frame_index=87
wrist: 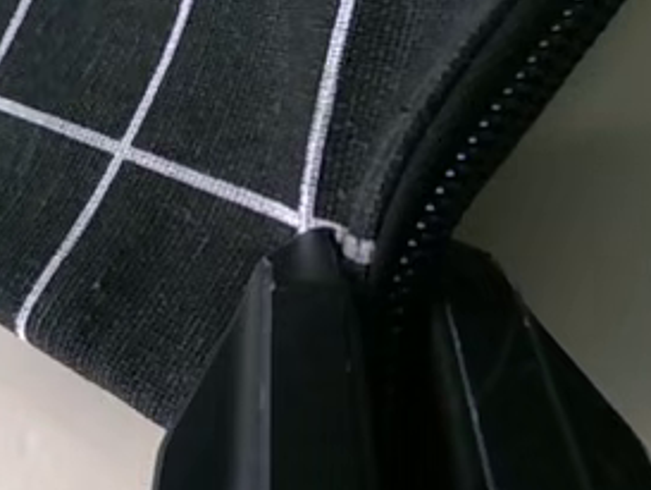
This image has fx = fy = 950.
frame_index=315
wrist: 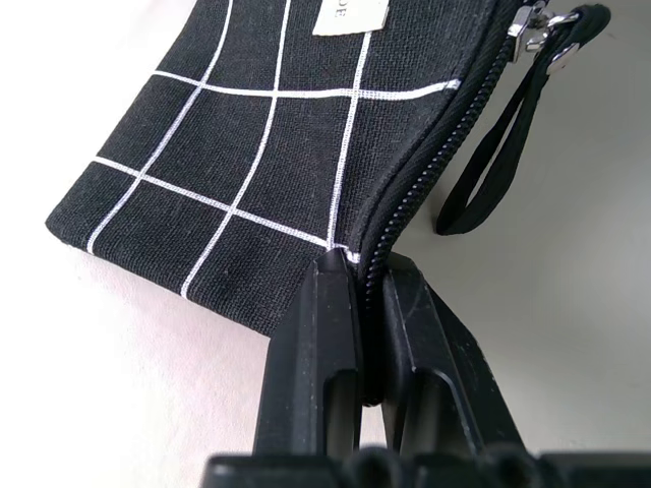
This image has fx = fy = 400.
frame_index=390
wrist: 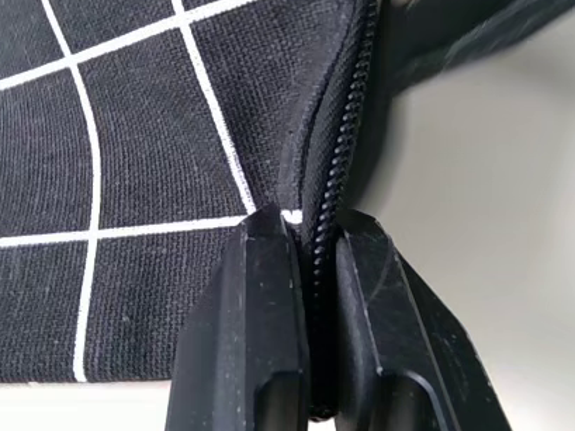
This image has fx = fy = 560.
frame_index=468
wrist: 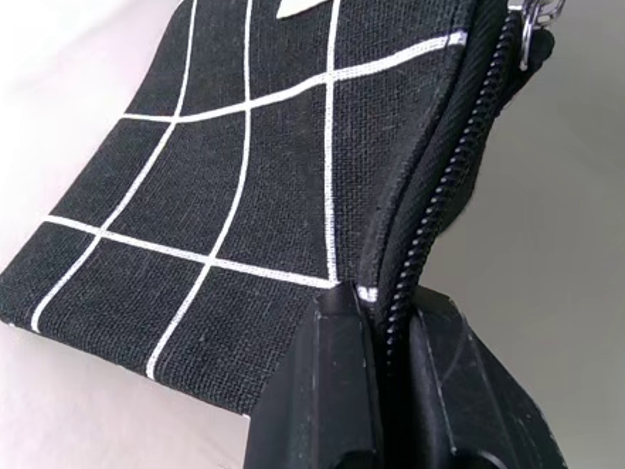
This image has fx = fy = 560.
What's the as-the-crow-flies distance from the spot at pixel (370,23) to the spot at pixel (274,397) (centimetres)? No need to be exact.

~8 centimetres

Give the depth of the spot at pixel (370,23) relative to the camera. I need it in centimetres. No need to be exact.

~12 centimetres

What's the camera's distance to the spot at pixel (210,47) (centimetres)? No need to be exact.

~18 centimetres

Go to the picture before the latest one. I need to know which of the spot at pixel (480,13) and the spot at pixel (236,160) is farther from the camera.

The spot at pixel (236,160)

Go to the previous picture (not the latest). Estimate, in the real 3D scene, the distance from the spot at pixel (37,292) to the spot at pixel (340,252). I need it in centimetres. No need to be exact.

~8 centimetres

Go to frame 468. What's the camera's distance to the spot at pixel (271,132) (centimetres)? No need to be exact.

~14 centimetres

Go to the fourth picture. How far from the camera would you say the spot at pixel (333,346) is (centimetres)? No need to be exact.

~7 centimetres

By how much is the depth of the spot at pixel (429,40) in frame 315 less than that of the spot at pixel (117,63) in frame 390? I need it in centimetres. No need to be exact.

3 centimetres

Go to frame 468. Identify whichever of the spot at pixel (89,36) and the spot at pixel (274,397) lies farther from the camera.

The spot at pixel (89,36)

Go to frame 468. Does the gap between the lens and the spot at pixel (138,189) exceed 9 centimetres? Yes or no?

Yes

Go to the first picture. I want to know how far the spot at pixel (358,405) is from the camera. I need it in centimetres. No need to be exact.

~7 centimetres

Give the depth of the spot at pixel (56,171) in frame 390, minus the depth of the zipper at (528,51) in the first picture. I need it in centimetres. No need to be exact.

6 centimetres

